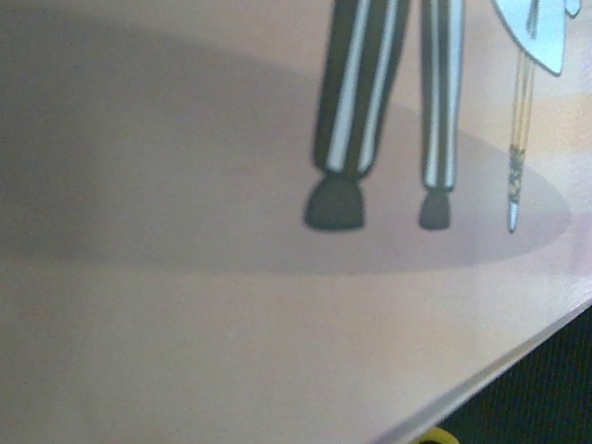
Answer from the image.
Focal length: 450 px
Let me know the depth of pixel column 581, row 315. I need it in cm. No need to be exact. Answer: 45 centimetres.
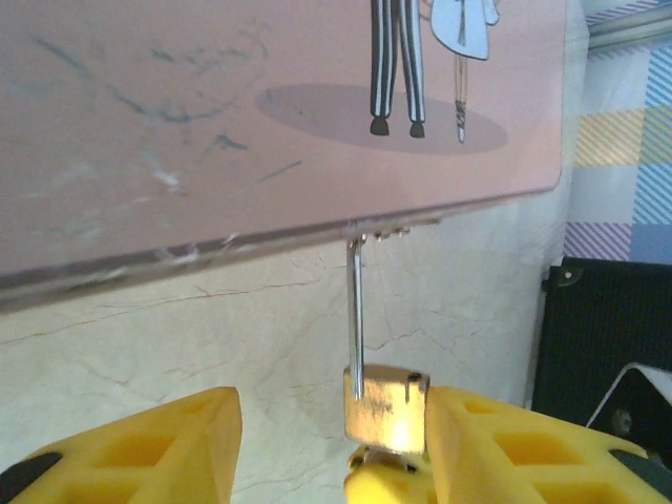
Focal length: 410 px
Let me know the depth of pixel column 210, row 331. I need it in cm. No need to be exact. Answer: 15 centimetres.
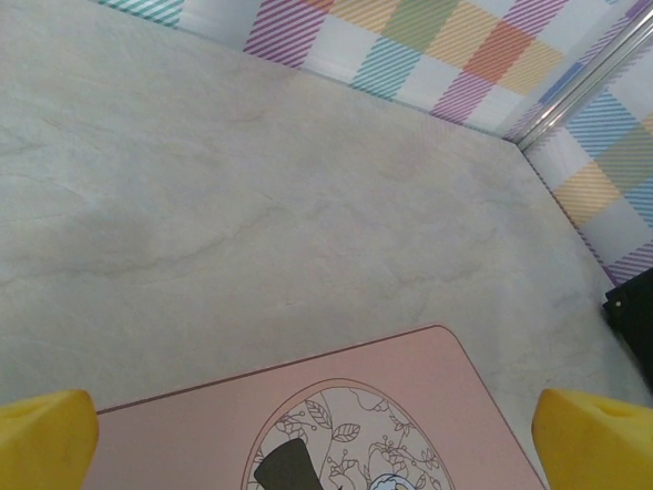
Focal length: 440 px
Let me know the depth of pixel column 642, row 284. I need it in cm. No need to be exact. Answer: 57 centimetres.
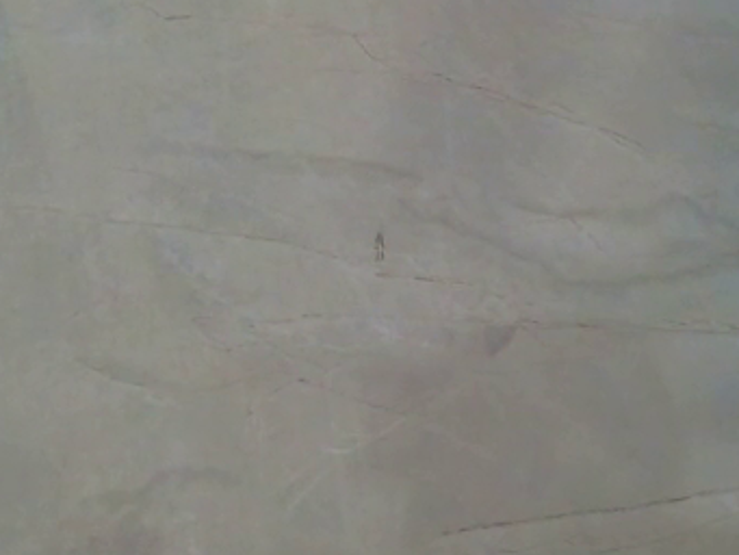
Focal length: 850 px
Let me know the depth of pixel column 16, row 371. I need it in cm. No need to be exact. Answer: 19 centimetres.
